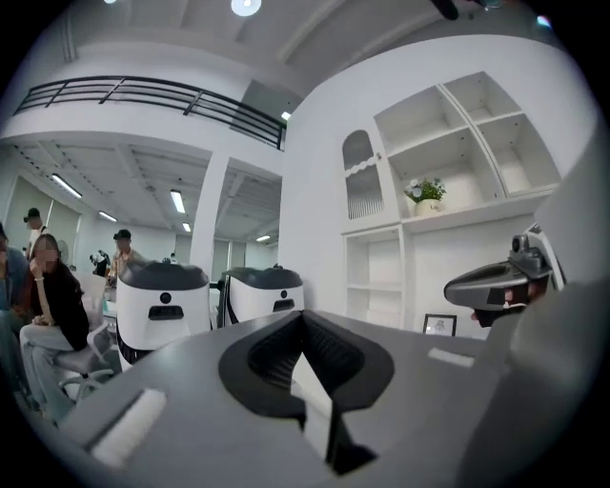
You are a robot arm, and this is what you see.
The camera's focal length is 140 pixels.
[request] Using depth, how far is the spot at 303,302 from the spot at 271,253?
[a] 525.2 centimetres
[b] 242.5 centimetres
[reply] [a]
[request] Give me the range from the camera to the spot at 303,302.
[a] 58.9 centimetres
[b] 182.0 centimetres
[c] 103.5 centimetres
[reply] [c]
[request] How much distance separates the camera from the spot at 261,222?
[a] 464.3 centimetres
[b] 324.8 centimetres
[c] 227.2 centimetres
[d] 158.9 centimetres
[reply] [a]
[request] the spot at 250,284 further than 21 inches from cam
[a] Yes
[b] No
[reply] [a]
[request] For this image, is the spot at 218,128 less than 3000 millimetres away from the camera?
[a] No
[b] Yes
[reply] [b]
